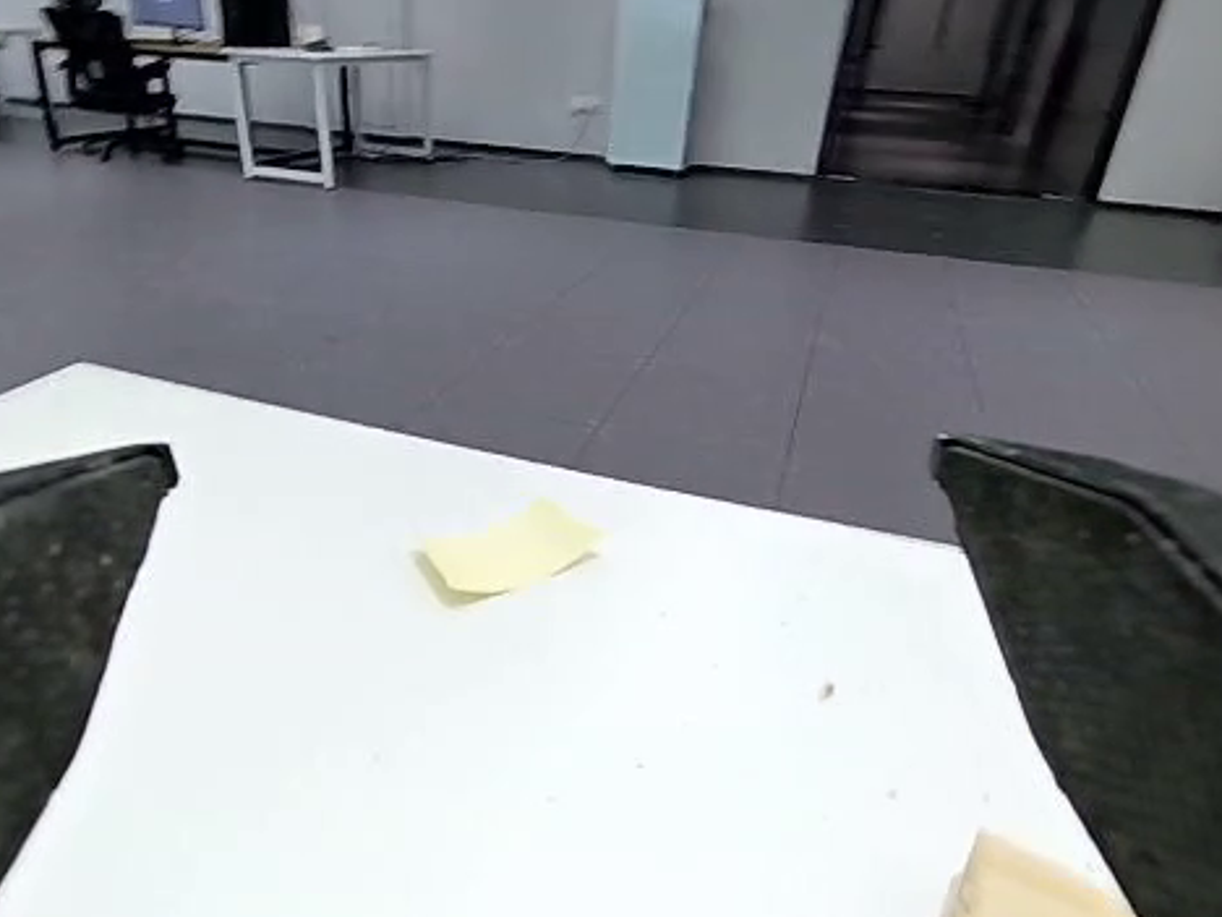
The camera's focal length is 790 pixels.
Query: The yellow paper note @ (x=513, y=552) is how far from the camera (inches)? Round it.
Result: roughly 17 inches
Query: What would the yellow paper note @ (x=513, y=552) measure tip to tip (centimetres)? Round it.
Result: roughly 9 centimetres
